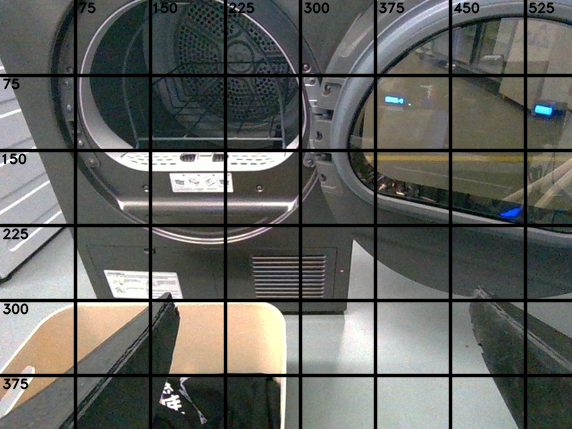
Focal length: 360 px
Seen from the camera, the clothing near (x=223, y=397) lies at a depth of 0.564 m.
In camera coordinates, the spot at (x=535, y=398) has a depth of 0.076 m.
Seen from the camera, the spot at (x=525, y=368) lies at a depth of 0.078 m.
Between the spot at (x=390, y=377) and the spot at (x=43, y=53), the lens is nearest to the spot at (x=43, y=53).
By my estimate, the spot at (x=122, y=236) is 0.719 m from the camera.
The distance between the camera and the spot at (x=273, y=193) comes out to 0.669 m.
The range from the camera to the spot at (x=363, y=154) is 0.487 m.
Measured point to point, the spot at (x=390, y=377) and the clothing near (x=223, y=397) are 0.325 m apart.
